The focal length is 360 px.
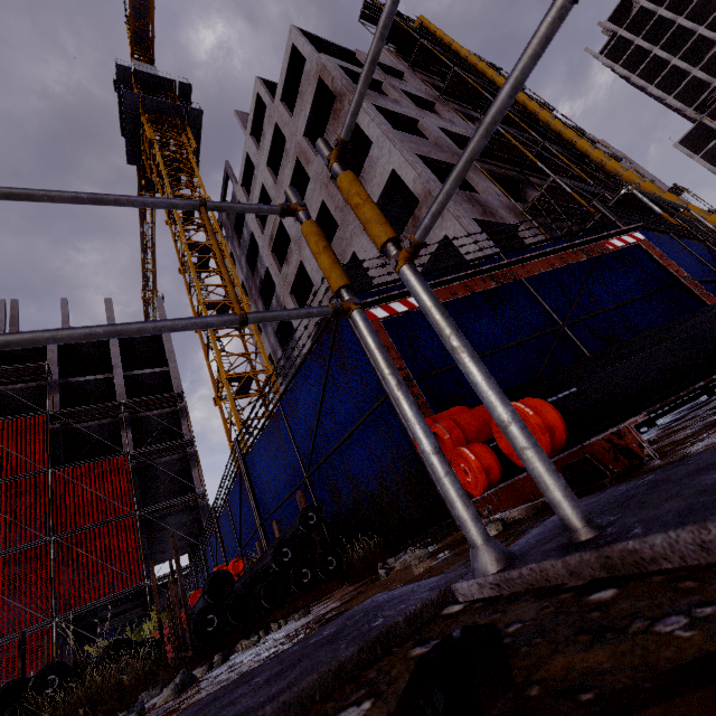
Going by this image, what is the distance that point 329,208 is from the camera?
18.2m

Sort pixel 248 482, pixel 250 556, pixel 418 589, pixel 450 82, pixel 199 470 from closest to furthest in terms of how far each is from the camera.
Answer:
pixel 418 589 < pixel 248 482 < pixel 250 556 < pixel 450 82 < pixel 199 470

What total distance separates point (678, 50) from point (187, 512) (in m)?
98.0

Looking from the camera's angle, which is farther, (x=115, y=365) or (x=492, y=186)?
(x=115, y=365)

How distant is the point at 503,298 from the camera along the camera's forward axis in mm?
3891

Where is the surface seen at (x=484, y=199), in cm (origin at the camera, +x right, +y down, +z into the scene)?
(492, -613, 1386)

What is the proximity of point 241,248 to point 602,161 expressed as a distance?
25459mm

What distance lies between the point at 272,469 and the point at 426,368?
3.24 metres

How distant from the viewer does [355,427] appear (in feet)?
11.7

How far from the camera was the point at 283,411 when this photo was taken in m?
4.85

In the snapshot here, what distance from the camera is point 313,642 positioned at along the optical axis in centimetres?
101

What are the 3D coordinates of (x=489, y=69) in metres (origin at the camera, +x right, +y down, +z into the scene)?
(7.88, -17.26, 21.45)

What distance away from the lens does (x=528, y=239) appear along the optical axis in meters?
13.5

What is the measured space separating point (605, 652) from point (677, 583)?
0.15 m

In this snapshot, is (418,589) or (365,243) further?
(365,243)

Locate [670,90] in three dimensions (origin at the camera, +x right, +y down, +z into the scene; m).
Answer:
(55.35, -47.43, 63.38)

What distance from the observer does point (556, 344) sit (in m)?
3.55

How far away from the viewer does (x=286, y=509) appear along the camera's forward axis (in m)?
5.07

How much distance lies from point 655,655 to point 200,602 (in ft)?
11.6

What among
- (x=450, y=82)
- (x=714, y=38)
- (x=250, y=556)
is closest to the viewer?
(x=250, y=556)

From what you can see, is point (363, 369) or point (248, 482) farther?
point (248, 482)

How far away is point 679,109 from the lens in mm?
58562

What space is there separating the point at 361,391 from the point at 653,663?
3.26 metres
